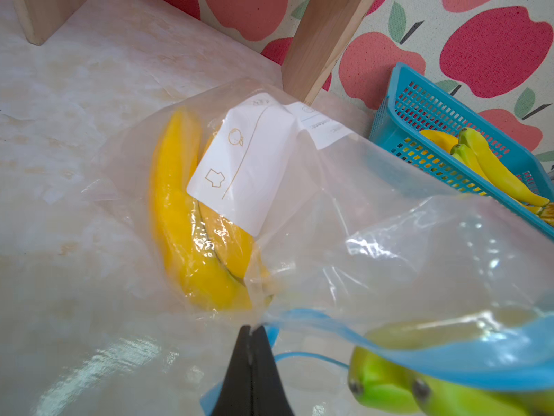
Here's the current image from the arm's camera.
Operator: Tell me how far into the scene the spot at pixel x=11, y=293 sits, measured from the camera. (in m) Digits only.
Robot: 0.158
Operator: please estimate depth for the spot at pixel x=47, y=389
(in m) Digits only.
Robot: 0.146
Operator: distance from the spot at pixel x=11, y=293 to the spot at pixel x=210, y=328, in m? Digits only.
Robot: 0.157
